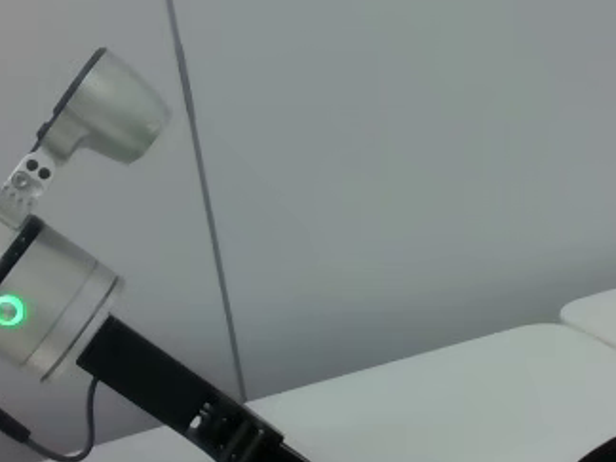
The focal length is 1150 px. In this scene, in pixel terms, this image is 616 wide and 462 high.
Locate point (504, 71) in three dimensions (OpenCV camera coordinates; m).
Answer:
(0.139, -0.113, 0.806)

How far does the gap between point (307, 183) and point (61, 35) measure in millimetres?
189

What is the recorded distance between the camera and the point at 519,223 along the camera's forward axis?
0.840 meters

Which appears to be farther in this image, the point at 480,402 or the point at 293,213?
the point at 293,213

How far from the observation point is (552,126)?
2.710 ft

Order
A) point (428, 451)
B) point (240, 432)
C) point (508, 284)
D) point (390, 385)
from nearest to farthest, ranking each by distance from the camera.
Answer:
point (240, 432), point (428, 451), point (390, 385), point (508, 284)

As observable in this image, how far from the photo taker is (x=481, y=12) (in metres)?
0.791

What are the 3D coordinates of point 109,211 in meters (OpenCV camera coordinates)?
(-0.131, -0.013, 0.766)

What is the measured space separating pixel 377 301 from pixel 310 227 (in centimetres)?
7.7

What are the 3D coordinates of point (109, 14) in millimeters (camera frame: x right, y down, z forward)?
(-125, -137, 732)

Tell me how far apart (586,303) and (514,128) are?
0.134 m

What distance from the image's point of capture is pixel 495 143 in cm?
81.9

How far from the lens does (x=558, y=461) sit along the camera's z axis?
1.943ft

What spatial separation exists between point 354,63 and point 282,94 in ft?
0.176

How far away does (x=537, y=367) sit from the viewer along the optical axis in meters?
0.710

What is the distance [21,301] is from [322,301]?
379 mm

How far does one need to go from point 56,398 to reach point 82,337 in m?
0.326

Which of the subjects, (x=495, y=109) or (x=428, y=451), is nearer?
(x=428, y=451)

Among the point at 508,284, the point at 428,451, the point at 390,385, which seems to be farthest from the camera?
the point at 508,284

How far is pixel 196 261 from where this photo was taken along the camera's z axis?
31.05 inches

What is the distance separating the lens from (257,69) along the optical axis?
2.507ft

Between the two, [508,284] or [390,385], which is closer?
[390,385]

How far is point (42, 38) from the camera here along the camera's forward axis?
28.61 inches
